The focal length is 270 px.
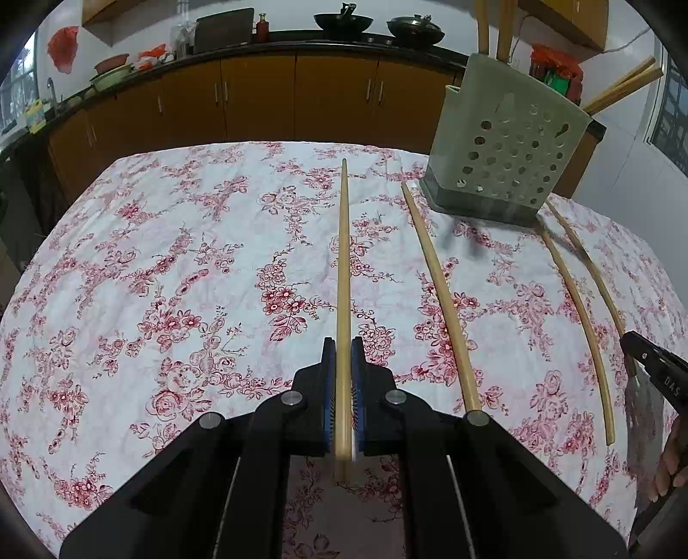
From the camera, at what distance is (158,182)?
0.224 m

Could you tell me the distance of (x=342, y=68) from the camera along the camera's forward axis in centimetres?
94.7

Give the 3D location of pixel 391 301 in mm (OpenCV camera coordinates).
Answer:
(29, 13, 156)

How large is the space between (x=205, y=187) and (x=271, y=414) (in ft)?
0.741

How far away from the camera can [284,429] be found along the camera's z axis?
6.3 cm

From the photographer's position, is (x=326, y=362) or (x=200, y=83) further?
(x=200, y=83)

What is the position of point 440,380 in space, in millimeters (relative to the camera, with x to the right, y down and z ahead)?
(51, 53, 126)

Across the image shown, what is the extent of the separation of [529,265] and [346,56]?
1.238m

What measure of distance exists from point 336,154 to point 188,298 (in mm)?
220

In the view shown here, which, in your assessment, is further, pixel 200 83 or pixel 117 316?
pixel 200 83

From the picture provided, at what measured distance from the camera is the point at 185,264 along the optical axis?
0.521 ft

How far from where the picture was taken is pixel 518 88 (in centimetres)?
12.2

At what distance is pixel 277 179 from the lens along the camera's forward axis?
0.759 feet

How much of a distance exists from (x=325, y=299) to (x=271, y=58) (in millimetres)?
1319

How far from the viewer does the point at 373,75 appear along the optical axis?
0.970 m

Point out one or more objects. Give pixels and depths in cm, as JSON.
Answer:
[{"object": "tabletop", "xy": [172, 279], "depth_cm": 14.9}, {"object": "perforated holder", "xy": [507, 159], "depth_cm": 17.7}]

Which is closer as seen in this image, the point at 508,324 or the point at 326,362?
the point at 326,362

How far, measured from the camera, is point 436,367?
0.429 feet
